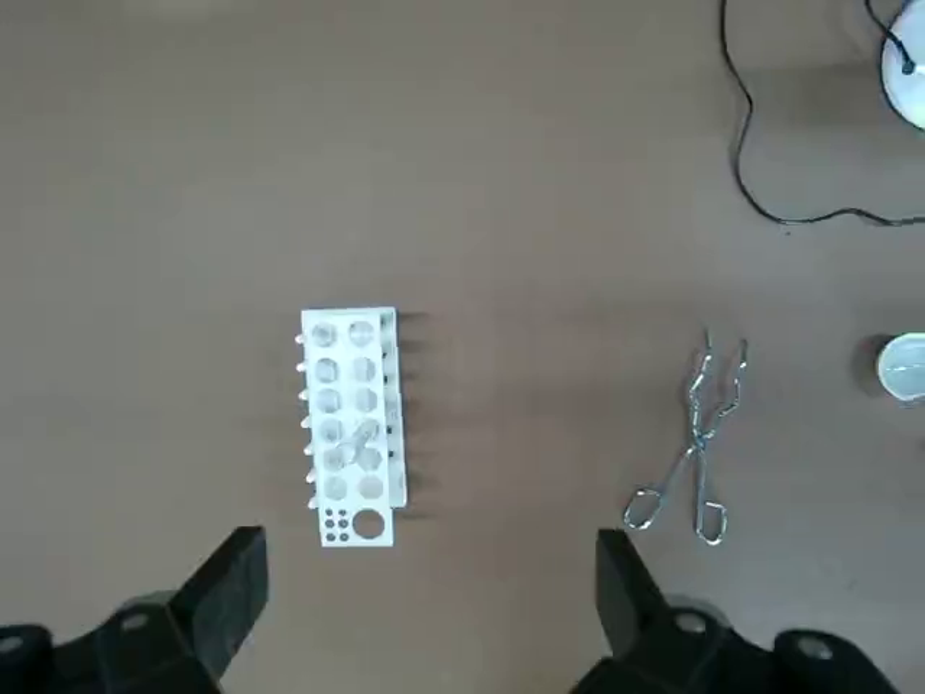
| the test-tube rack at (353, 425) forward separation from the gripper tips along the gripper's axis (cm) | 35.8 |
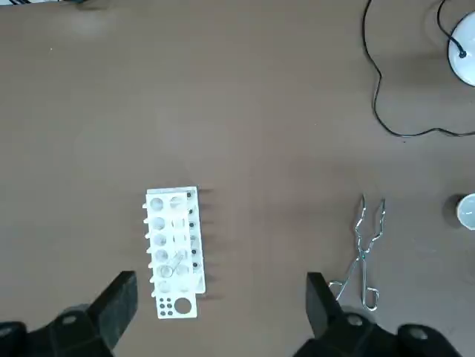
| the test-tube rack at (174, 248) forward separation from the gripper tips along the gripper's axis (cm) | 32.5 |
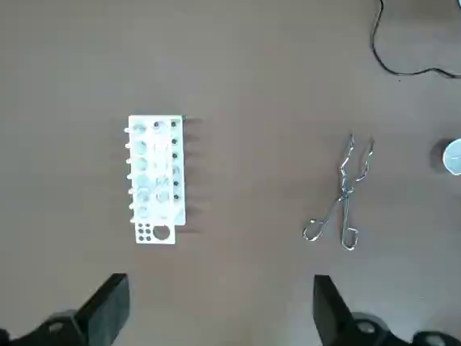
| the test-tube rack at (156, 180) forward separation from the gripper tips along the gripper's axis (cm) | 37.7 |
